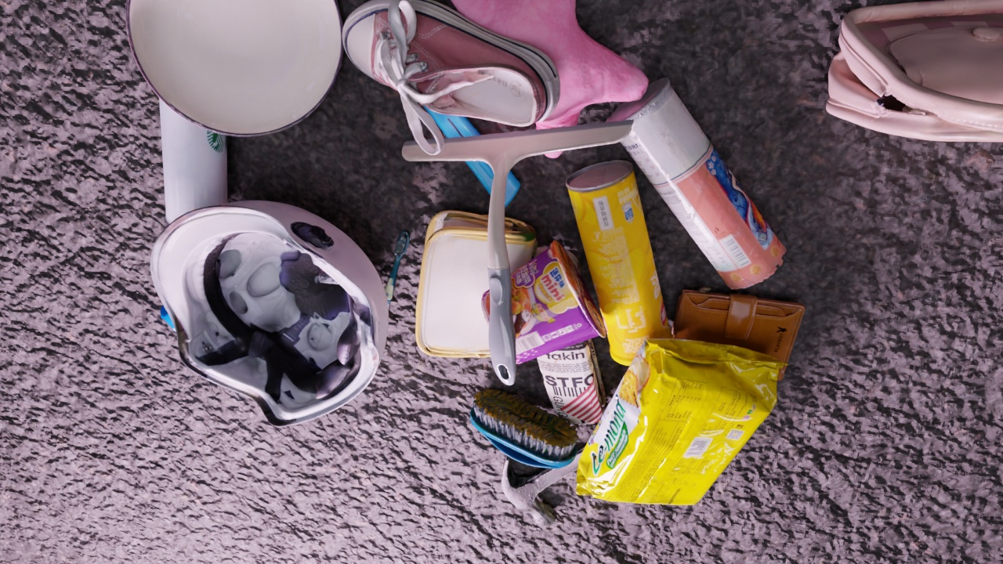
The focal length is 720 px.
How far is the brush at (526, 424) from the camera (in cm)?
88.0
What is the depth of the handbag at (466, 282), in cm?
80.8
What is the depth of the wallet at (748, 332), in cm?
79.8
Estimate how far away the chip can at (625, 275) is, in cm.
75.7
